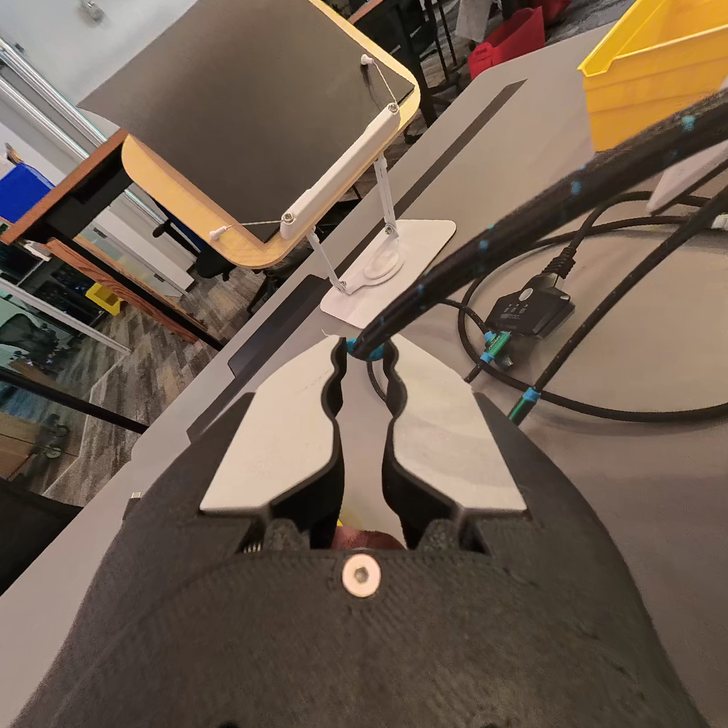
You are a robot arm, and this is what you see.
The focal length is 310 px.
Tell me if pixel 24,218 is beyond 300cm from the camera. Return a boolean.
False
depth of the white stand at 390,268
The z-distance from the camera to the white stand at 390,268 is 48.7cm.
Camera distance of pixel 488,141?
Relative to the camera, pixel 488,141 sits at a depth of 56.6cm.
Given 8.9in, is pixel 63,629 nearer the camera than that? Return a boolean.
False
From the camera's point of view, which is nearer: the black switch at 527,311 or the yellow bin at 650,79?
Comparing how far the black switch at 527,311 and the yellow bin at 650,79 are from the camera, the nearer is the black switch.
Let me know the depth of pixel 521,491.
Looking through the camera, pixel 521,491 is about 6.5cm away.
